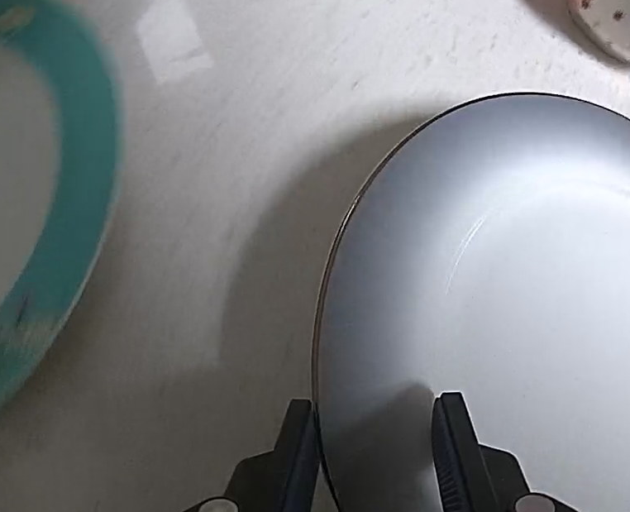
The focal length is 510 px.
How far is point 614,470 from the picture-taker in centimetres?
14.0

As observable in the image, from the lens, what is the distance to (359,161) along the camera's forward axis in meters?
0.218

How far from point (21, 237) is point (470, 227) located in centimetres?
16.8

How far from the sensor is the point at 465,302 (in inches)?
5.86

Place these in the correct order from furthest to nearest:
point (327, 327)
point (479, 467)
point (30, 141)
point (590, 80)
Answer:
point (590, 80) > point (30, 141) > point (327, 327) > point (479, 467)

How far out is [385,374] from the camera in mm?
130

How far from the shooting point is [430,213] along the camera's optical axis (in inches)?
5.93

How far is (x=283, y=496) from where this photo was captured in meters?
0.080

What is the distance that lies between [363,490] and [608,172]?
149 millimetres

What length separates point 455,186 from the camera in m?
0.155

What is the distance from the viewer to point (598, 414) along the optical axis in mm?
147

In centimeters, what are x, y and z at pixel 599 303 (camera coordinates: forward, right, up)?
(16.0, 10.1, -1.6)

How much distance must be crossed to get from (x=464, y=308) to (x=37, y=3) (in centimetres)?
23.8

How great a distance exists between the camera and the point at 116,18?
0.724 feet

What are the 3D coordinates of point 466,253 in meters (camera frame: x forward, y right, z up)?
(0.154, 0.047, 0.001)

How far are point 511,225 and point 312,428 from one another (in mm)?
98

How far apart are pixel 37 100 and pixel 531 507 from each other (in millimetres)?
231

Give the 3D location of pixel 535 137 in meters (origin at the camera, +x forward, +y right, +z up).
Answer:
(0.166, 0.078, 0.044)

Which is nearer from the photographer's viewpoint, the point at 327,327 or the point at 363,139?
the point at 327,327

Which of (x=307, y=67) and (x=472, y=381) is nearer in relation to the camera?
(x=472, y=381)

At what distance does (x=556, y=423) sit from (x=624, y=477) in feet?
0.121

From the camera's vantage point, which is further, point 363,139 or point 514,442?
point 363,139

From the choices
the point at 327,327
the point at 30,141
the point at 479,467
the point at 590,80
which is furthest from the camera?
the point at 590,80
